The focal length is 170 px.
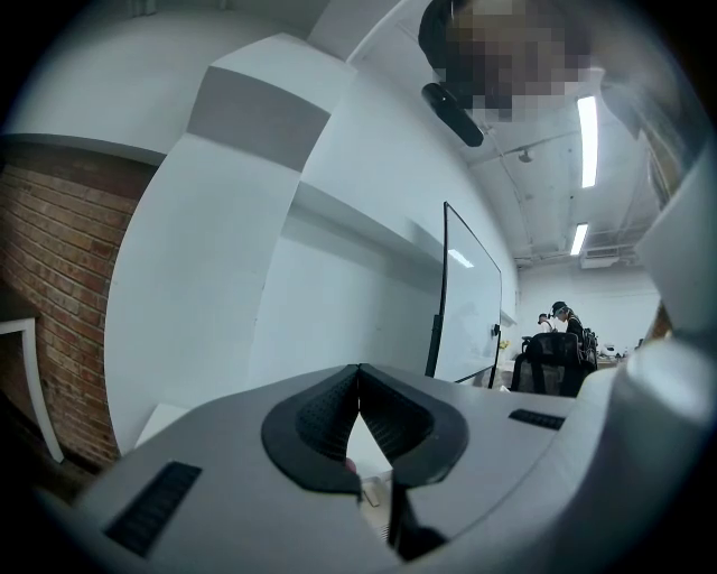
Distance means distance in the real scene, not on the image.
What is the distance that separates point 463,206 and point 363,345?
4.815 ft

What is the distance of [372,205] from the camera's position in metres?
0.661

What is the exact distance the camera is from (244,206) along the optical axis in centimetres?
37.5

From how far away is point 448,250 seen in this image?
0.718m

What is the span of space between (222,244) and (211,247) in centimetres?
2.8

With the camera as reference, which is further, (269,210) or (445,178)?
(445,178)

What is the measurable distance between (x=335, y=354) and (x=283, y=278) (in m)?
0.386

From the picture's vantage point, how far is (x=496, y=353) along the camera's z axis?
1.207 metres

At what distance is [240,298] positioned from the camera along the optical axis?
1.199ft

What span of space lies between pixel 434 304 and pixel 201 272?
48.16 inches

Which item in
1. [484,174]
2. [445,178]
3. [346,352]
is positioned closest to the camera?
[346,352]

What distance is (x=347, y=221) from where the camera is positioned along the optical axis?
70.0 centimetres

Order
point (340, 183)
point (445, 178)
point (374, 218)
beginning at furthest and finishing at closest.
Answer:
1. point (445, 178)
2. point (374, 218)
3. point (340, 183)

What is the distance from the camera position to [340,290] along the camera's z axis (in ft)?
2.383

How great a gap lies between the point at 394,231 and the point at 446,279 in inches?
12.20

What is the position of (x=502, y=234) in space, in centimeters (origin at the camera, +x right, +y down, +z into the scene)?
(259.6, -88.1, 242.0)

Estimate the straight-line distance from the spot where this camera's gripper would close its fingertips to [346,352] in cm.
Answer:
67.2

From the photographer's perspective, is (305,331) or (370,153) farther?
(370,153)

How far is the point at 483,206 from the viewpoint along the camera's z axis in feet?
5.859

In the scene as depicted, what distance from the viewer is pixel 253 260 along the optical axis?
15.26 inches

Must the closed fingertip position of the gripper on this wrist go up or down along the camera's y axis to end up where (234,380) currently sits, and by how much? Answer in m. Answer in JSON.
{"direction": "down", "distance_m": 0.190}

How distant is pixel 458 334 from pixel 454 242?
45.4cm

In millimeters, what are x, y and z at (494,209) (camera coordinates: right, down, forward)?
(2229, -1220, 2172)

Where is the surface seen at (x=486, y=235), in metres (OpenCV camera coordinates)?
(1.566, -0.583, 1.717)

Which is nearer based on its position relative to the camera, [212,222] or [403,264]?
[212,222]

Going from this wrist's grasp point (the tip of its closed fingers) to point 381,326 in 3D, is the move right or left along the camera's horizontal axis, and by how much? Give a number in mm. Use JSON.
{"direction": "right", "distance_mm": 116}

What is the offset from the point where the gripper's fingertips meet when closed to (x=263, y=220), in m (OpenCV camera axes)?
(-0.257, -0.224, 0.293)
